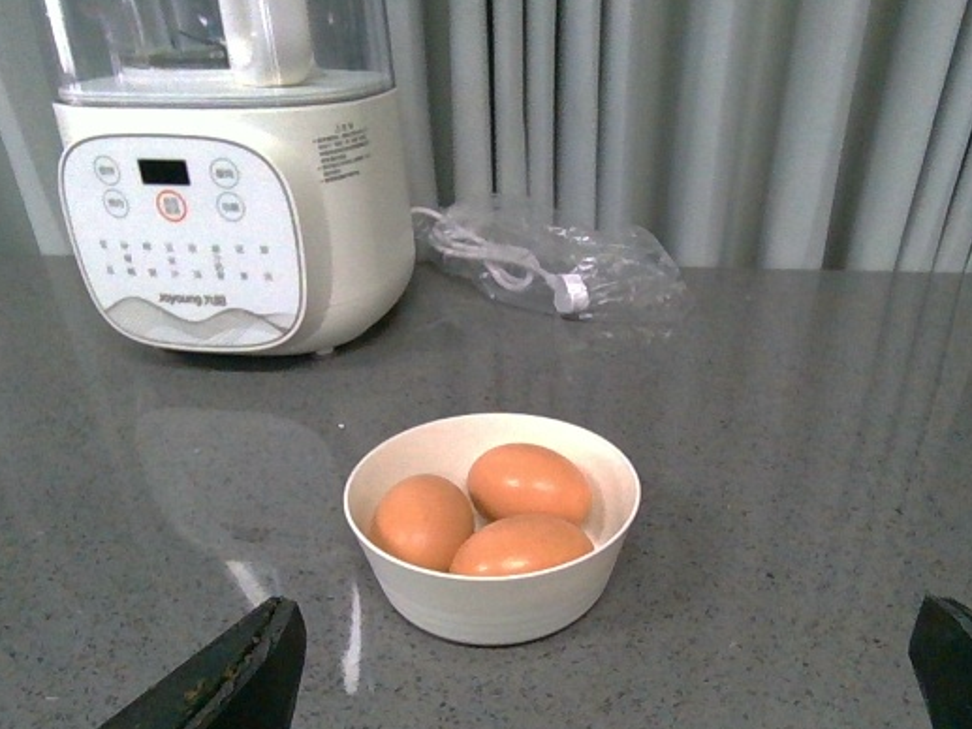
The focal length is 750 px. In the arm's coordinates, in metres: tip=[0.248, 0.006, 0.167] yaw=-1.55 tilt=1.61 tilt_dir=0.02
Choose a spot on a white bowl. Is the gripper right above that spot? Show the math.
White bowl: at (463, 609)
Going straight down, the gripper lands: below the image
Offset right in the image ~ -0.035 m
Offset up in the image ~ 0.135 m
Image right, in the arm's axes = (cos(yaw), sin(yaw)) = (cos(-1.55), sin(-1.55)) = (0.021, -1.000)
Image up, in the arm's axes = (-sin(yaw), cos(yaw)) = (1.000, 0.021)
Move = offset right * image right + offset up * image up = -0.035 * (0.021, -1.000) + 0.135 * (1.000, 0.021) = (0.134, 0.038) m
Goal = tip + move = (0.248, 0.006) + (0.134, 0.038) = (0.382, 0.044) m
Length of the move = sqrt(0.134**2 + 0.038**2) = 0.139 m
Lined up (within 0.02 m)? 0.139 >= 0.02, so no
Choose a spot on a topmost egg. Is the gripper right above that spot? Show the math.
Topmost egg: at (521, 478)
Going straight down, the gripper lands: below the image
Offset right in the image ~ -0.015 m
Offset up in the image ~ 0.205 m
Image right, in the arm's axes = (cos(yaw), sin(yaw)) = (cos(-1.55), sin(-1.55)) = (0.021, -1.000)
Image up, in the arm's axes = (-sin(yaw), cos(yaw)) = (1.000, 0.021)
Move = offset right * image right + offset up * image up = -0.015 * (0.021, -1.000) + 0.205 * (1.000, 0.021) = (0.205, 0.019) m
Goal = tip + move = (0.248, 0.006) + (0.205, 0.019) = (0.453, 0.025) m
Length of the move = sqrt(0.205**2 + 0.019**2) = 0.206 m
Lined up (within 0.02 m)? 0.206 >= 0.02, so no
